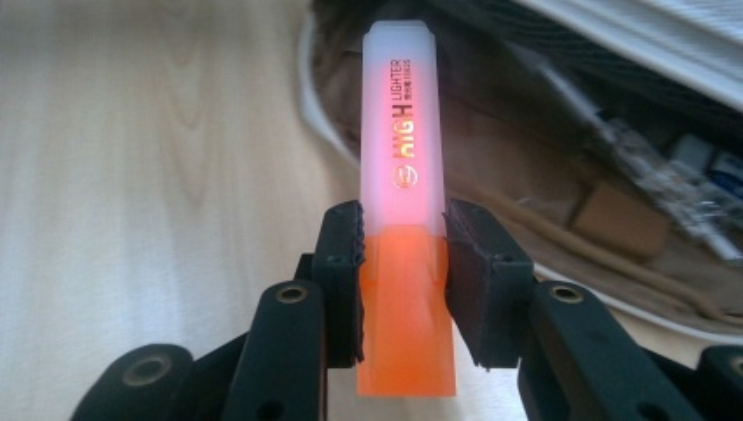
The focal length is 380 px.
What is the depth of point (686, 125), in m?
0.14
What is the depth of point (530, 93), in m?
0.16
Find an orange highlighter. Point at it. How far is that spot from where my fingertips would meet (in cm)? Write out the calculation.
Where the fingertips would meet: pixel (401, 232), depth ≈ 11.2 cm
Orange highlighter: pixel (405, 369), depth ≈ 7.5 cm
Forward = object depth - fingertip depth = 7.5 - 11.2 = -3.7 cm
Right of the fingertips ≈ -0.2 cm
Down from the fingertips ≈ 2.5 cm
Total distance = √(forward² + right² + down²) = √((-3.7)² + (-0.2)² + 2.5²) = 4.5 cm
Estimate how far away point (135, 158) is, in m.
0.16
